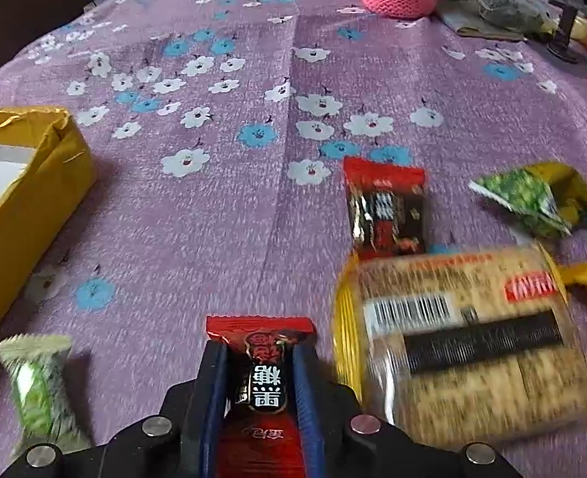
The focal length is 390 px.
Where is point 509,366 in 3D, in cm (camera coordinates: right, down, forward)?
(7.1, 4.0, 10.6)

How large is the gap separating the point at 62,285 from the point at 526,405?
0.644 feet

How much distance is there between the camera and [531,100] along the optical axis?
221 millimetres

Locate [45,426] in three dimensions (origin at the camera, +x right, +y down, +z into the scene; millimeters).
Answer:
(-86, 66, 103)

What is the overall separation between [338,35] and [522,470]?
0.312 m

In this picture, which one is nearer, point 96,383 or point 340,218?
point 96,383

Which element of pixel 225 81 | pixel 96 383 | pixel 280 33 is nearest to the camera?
pixel 96 383

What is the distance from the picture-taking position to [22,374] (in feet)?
0.361

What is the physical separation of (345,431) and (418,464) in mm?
19

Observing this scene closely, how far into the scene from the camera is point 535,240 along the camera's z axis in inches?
6.15

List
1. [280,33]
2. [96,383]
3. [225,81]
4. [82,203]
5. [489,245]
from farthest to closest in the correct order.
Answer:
[280,33] → [225,81] → [82,203] → [489,245] → [96,383]

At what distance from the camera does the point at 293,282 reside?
0.154 m

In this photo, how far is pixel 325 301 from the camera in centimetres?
14.7

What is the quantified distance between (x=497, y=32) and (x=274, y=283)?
32.8cm

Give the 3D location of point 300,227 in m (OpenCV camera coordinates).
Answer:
(0.003, -0.005, 0.171)

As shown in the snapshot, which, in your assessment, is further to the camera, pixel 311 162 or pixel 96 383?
pixel 311 162

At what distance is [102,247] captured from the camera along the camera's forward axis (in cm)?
17.1

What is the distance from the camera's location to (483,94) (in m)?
0.226

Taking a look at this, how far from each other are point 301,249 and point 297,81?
0.431 ft

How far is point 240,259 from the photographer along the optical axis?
162mm

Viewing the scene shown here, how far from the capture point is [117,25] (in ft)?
1.263

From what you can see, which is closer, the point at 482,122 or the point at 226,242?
the point at 226,242

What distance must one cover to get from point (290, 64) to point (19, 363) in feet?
0.783
